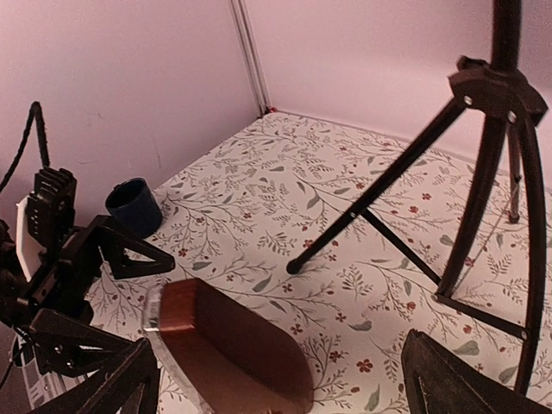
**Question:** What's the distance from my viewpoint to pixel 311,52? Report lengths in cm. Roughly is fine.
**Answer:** 63 cm

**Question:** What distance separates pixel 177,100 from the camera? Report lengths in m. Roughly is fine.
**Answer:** 0.68 m

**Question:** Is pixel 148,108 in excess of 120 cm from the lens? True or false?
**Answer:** False

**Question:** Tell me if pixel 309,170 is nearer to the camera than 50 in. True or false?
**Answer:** True

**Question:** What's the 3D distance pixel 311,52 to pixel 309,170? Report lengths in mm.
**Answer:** 300 mm

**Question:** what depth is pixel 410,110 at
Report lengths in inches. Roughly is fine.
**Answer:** 21 in

